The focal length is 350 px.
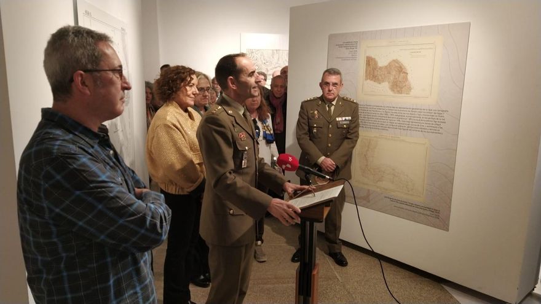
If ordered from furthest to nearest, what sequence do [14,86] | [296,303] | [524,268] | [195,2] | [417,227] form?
1. [195,2]
2. [417,227]
3. [524,268]
4. [296,303]
5. [14,86]

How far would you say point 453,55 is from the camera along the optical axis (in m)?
2.78

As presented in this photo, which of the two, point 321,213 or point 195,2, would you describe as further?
point 195,2

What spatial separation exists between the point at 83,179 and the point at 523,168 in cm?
275

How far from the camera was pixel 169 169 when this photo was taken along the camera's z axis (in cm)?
226

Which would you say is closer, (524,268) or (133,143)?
(524,268)

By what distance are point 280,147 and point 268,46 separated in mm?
2310

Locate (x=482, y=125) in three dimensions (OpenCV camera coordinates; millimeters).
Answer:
(1597, -199, 2676)

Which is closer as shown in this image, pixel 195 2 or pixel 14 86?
pixel 14 86

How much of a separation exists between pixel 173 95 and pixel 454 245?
2503 millimetres

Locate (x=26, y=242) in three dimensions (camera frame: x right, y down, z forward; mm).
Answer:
(-712, 265, 1034)

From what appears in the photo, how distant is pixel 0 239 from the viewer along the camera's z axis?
147cm

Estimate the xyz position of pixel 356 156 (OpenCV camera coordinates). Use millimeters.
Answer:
(858, 49, 3523)

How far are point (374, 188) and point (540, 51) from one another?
5.51ft

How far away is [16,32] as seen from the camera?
1.38 m

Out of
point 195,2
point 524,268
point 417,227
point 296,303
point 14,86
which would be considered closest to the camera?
point 14,86

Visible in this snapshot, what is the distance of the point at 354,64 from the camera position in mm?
3408

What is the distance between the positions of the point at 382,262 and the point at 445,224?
2.43ft

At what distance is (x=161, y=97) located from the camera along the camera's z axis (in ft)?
8.01

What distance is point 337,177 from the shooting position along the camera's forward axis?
329 cm

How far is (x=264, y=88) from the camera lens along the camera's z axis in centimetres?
453

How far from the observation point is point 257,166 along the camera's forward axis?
2.05 metres

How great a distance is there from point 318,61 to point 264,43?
98.0 inches
